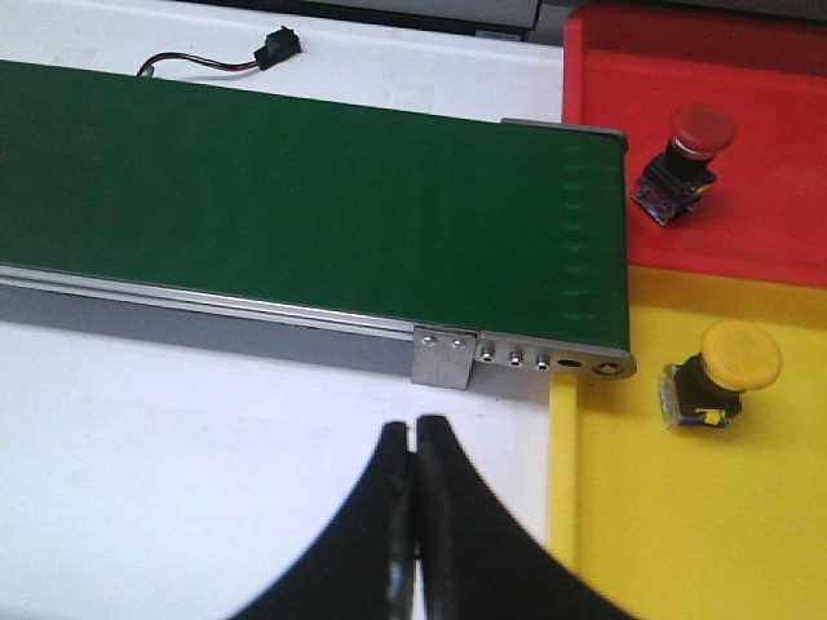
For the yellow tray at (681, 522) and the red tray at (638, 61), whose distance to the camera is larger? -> That would be the red tray.
